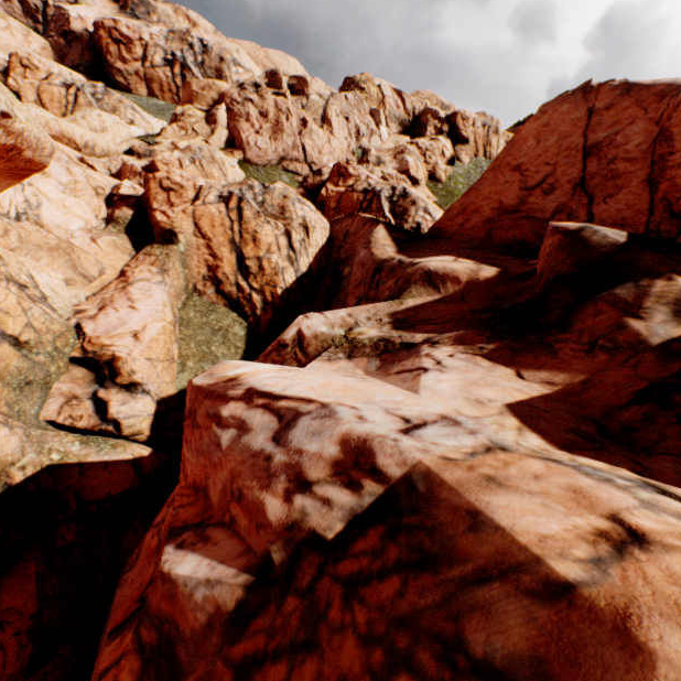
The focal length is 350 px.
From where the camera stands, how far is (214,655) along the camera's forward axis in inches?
145

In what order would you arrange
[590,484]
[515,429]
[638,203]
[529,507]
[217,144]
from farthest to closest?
[217,144]
[638,203]
[515,429]
[590,484]
[529,507]

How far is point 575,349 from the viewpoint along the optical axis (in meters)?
8.41

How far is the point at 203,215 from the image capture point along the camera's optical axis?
70.2ft

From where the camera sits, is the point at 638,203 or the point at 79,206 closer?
the point at 638,203

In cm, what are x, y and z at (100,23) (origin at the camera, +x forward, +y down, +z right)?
(6921, -6147, -4653)

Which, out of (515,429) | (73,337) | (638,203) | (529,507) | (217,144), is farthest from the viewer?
(217,144)

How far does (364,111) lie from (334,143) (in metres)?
8.56

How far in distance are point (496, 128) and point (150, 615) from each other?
2570 inches

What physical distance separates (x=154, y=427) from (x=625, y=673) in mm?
15518

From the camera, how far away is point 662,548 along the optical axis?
269cm

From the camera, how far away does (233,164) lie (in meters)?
31.2

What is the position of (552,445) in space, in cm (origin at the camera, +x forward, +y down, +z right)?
(520, 156, 314)

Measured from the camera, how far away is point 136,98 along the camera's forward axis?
7098cm

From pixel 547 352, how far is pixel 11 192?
2315 centimetres

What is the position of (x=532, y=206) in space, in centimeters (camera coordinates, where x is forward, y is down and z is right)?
(2165, -818, 1174)

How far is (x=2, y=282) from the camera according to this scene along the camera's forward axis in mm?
12250

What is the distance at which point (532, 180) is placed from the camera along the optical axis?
2191 centimetres

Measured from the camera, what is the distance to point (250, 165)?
3226 cm

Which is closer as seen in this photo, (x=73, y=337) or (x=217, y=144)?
(x=73, y=337)

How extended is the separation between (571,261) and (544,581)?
1105cm

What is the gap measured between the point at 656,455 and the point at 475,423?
94.8 inches

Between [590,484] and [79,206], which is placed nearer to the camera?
[590,484]
